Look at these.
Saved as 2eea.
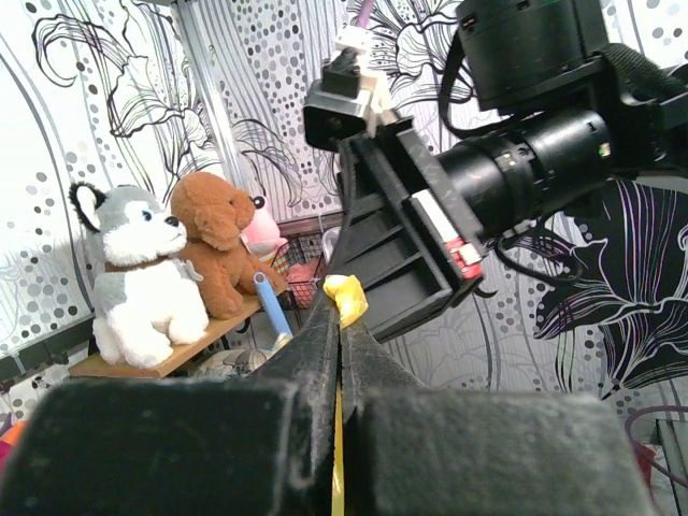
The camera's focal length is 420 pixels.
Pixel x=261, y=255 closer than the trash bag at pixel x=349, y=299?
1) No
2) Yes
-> 1
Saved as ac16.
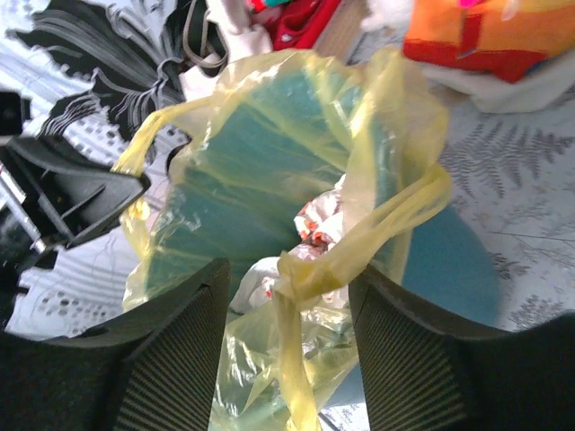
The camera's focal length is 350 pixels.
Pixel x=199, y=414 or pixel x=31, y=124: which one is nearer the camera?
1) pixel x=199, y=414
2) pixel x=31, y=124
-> 1
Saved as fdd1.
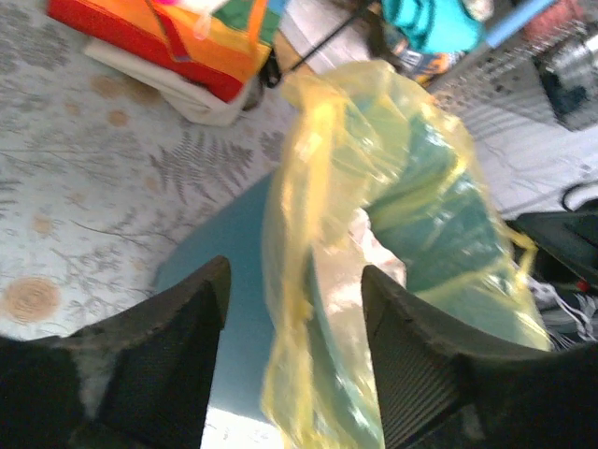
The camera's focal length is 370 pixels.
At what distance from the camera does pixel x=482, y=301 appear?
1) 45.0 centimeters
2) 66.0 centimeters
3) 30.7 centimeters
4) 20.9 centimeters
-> 3
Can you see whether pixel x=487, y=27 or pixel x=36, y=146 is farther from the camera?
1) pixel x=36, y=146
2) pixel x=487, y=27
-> 2
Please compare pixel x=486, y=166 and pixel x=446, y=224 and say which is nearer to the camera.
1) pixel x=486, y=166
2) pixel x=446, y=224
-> 2
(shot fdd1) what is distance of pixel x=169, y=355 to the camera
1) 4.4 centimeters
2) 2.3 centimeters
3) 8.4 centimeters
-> 3
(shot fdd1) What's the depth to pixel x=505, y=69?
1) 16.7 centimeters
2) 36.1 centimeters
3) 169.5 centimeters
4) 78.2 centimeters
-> 4
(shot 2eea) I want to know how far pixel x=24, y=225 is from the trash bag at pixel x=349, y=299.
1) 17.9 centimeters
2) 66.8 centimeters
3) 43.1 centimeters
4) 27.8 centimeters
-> 2
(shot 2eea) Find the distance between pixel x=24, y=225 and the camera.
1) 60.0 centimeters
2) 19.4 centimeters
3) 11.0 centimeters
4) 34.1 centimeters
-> 1
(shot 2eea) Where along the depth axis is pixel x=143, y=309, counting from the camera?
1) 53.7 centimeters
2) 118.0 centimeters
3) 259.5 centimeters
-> 1
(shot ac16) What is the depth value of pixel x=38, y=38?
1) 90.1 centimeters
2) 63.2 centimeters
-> 2
